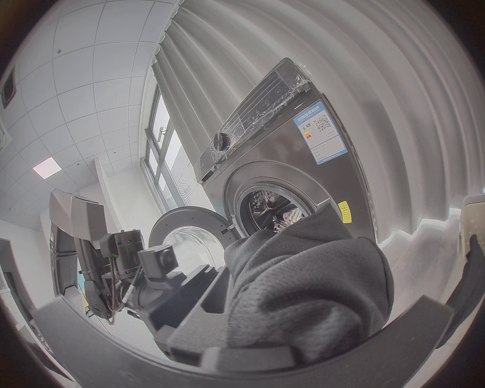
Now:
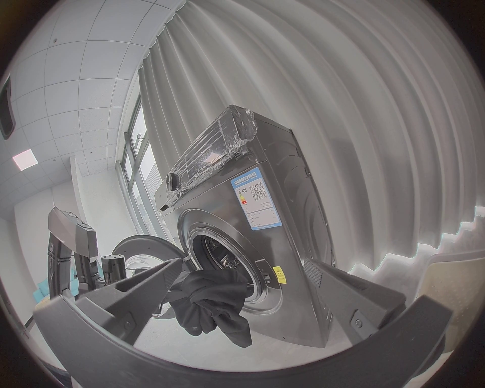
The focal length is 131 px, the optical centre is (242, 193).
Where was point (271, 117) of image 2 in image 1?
hidden
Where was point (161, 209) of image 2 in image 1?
[202, 180]
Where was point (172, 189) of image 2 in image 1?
[221, 148]
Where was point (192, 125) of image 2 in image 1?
[219, 105]
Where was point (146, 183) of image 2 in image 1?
[172, 173]
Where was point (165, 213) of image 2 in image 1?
[207, 182]
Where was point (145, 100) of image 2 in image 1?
[165, 91]
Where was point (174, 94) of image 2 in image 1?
[197, 79]
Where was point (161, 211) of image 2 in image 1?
[203, 182]
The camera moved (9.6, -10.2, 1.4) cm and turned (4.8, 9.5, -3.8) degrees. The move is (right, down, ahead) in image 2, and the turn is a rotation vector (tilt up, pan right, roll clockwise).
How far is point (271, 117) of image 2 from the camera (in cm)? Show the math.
Same point in image 1: hidden, so can't triangulate
Estimated depth ≈ 61.2 cm
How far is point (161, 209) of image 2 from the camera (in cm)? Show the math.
Same point in image 1: (202, 180)
Lens distortion: too large to triangulate
Estimated depth ≈ 53.3 cm
